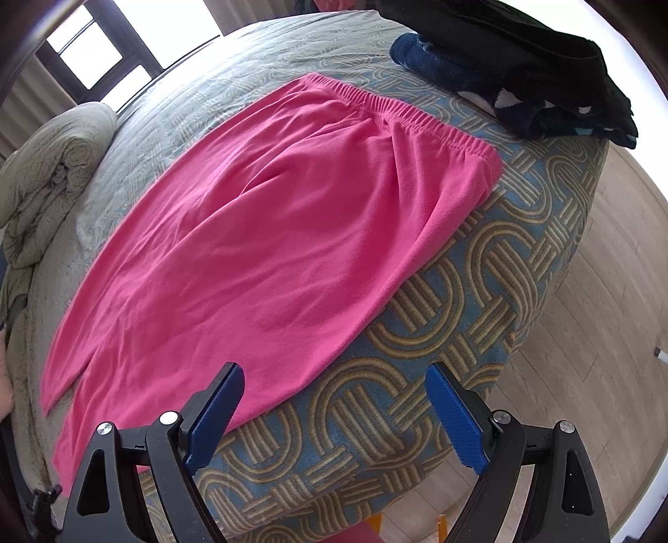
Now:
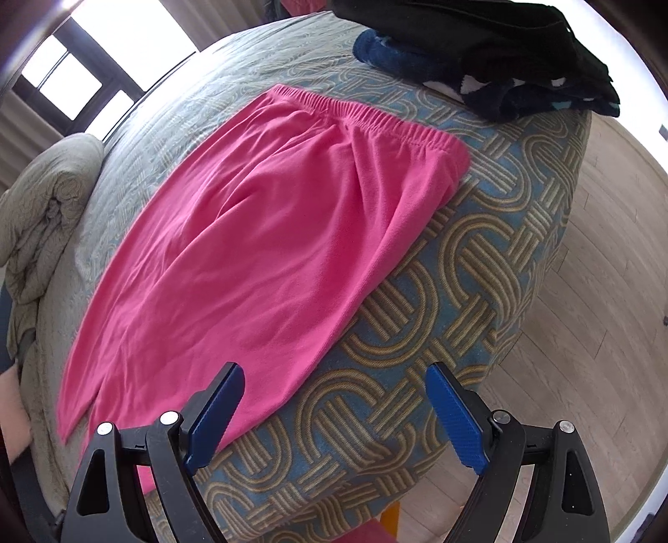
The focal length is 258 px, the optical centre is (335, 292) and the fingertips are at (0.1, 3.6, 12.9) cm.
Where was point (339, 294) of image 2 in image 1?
[369, 281]
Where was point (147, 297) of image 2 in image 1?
[155, 267]
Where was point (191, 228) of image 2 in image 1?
[211, 201]
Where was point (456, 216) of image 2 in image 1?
[484, 220]
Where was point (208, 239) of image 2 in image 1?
[231, 212]
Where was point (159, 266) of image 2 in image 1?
[171, 237]
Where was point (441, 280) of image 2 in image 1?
[467, 278]
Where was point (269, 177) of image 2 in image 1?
[305, 158]
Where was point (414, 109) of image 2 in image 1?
[447, 115]
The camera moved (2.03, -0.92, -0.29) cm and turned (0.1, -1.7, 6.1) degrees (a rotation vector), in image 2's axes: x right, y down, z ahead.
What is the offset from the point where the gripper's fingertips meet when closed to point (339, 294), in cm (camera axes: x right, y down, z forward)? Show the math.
In image 1: (369, 281)
Lens distortion: small
Without the rotation = (369, 281) rotated by (-0.1, 1.7, -6.1) degrees = (375, 277)
Parallax in x = 375 - 339 = 36 px
Pixels from centre = 375 - 335 = 40 px
Depth = (focal length * move right - pixels from centre * move ahead) / parallax = (258 * 2.03 - 40 * (-0.29)) / 36 = (523.74 - (-11.6)) / 36 = 535.34 / 36 = 14.9 cm
Right of the camera = (x - centre x) * depth / focal length = (339 - 335) * 14.9 / 258 = 0.2 cm
Down from the camera = (y - centre y) * depth / focal length = (294 - 292) * 14.9 / 258 = 0.1 cm
Offset = (right, down, depth) - fingertips = (0.2, 0.1, 14.9) - (0.1, 3.6, 12.9) = (0.1, -3.5, 2.0) cm
Is that point where the fingertips would close? no
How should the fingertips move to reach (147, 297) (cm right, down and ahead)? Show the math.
In image 1: (155, 267)
Lens distortion: too large to triangulate
Depth ~ 18.1 cm
Right of the camera ~ -16.3 cm
Down from the camera ~ 0.4 cm
Offset = (right, down, depth) - fingertips = (-16.3, 0.4, 18.1) - (0.1, 3.6, 12.9) = (-16.4, -3.2, 5.2) cm
Is that point where the fingertips would close? no
